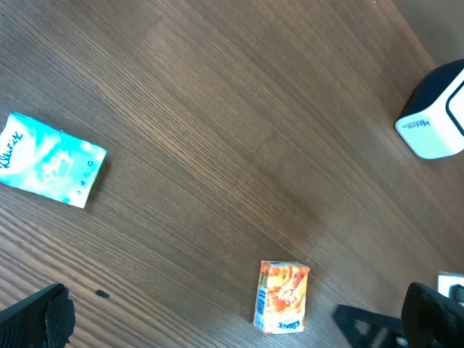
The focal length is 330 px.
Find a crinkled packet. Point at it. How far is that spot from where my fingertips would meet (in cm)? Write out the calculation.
Where the fingertips would meet: pixel (235, 301), depth ≈ 9.5 cm
Crinkled packet: pixel (44, 162), depth ≈ 25.1 cm
Ahead = object depth − fingertip depth = 25.1 − 9.5 = 15.6 cm
Right of the fingertips ≈ -14.7 cm
Down from the fingertips ≈ -5.0 cm
Distance = √(ahead² + right² + down²) = √(15.6² + (-14.7)² + (-5.0)²) = 22.0 cm
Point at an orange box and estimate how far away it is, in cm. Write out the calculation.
Pixel: (279, 315)
Edge pixels: (278, 333), (284, 263)
Apparent size = √((284 − 278)² + (333 − 263)²) = 70 px
Actual size ≈ 7.4 cm
Distance from the camera = focal length × actual size ÷ apparent size = 330 × 7.4 ÷ 70 = 34.9 cm
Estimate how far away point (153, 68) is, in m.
0.319
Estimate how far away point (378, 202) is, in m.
0.457
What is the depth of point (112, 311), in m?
0.303
